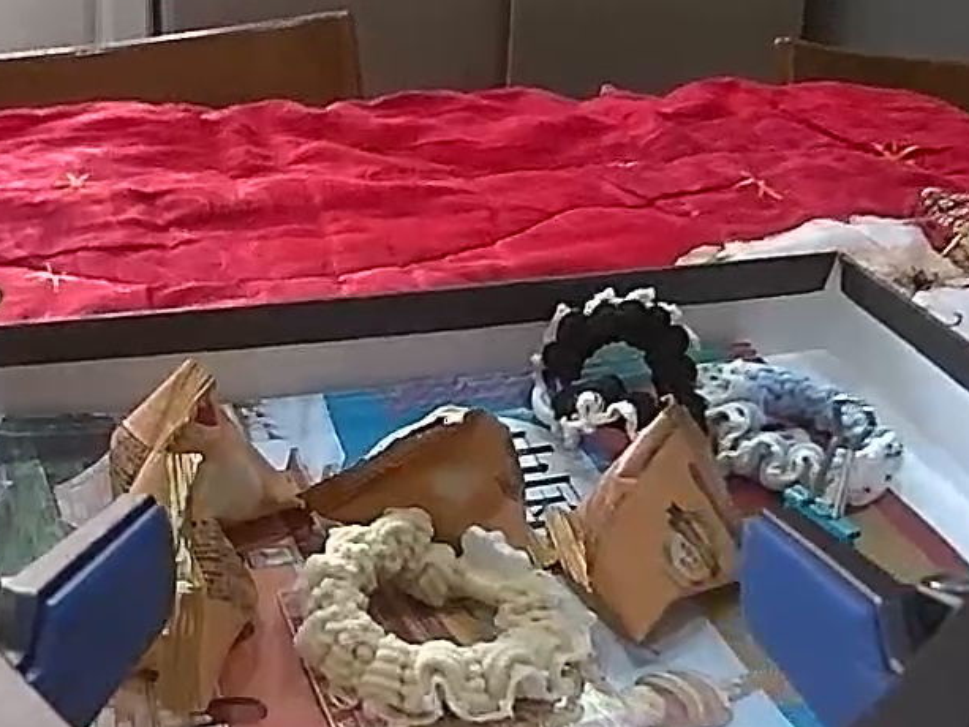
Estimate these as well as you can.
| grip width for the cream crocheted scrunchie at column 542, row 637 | 2.7 inches |
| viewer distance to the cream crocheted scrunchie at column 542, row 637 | 10.3 inches |
